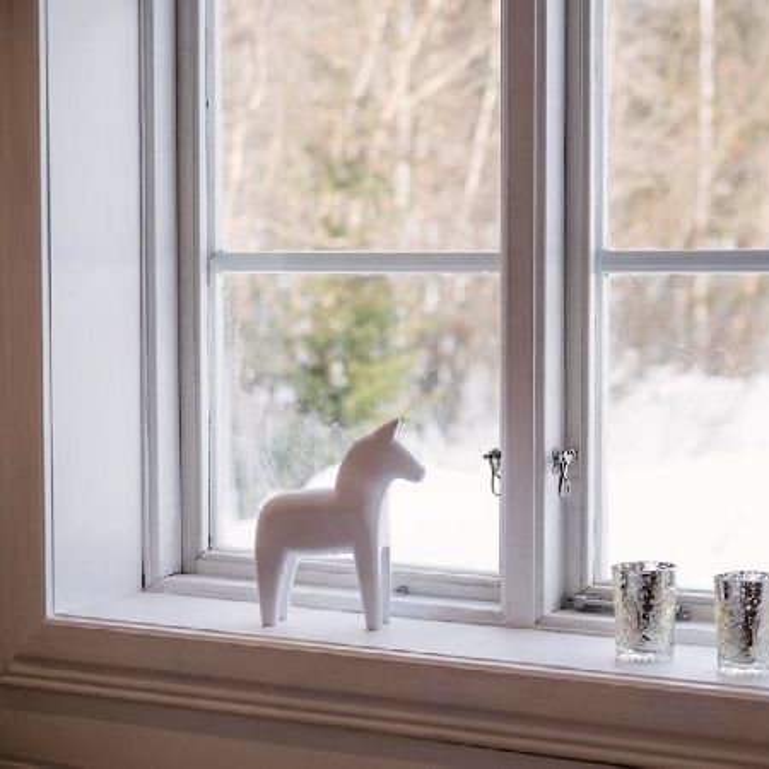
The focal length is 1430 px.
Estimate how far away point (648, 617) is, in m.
1.60
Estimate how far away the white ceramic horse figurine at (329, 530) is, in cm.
172.6
